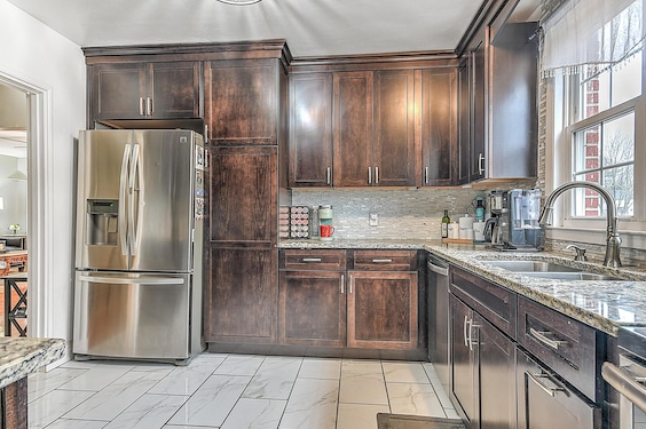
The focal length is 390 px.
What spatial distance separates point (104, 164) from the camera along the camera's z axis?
2923mm

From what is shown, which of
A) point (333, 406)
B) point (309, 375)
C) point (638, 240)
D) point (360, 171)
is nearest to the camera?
point (638, 240)

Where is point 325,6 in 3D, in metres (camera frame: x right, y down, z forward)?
(0.02, -1.34, 2.50)

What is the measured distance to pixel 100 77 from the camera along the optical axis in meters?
3.24

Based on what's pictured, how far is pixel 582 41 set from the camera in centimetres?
184

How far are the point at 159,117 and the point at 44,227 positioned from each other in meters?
1.19

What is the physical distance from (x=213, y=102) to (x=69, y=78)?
112cm

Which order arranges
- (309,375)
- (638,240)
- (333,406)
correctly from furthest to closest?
(309,375) > (333,406) > (638,240)

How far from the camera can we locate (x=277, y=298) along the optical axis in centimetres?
305

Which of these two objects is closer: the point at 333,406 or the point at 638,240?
the point at 638,240

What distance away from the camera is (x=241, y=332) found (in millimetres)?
3060

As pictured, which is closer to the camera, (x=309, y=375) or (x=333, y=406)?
(x=333, y=406)

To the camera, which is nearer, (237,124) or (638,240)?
(638,240)

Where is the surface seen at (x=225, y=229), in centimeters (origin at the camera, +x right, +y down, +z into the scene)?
(-79, 12, 309)

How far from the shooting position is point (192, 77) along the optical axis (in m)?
3.16

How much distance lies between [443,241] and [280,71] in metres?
1.96

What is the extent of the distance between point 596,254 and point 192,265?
258cm

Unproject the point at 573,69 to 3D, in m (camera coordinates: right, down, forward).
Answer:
(1.27, -0.73, 1.95)

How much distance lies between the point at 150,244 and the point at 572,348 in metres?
2.70

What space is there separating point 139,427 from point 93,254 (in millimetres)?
1441

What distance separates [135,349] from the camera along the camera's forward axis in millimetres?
2889

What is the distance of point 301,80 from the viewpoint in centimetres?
335

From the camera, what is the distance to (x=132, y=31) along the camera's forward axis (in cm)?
291
